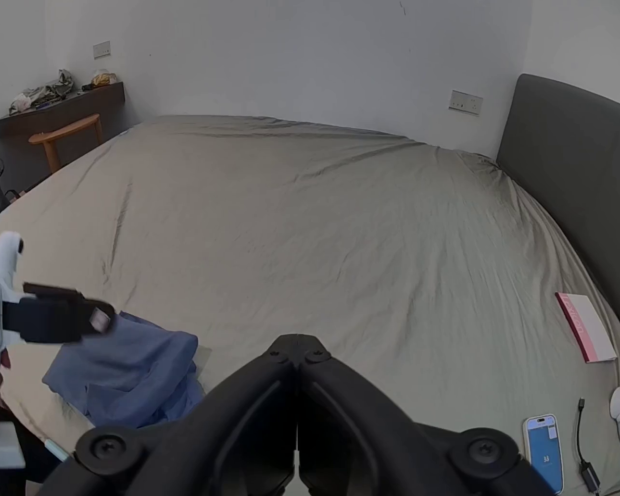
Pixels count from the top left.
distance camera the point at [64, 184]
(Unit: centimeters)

71cm

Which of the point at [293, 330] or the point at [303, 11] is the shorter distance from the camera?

the point at [293, 330]

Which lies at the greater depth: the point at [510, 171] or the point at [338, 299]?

the point at [510, 171]

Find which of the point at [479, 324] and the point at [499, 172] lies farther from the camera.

the point at [499, 172]

